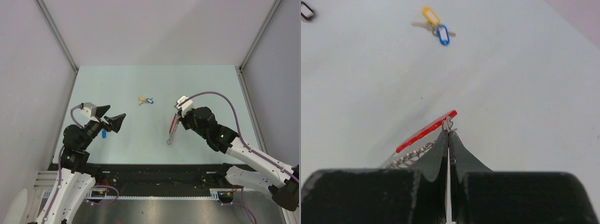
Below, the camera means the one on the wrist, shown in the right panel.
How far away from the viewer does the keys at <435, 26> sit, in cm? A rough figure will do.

43

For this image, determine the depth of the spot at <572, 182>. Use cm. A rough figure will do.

3

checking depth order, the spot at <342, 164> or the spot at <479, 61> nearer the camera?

spot at <342, 164>

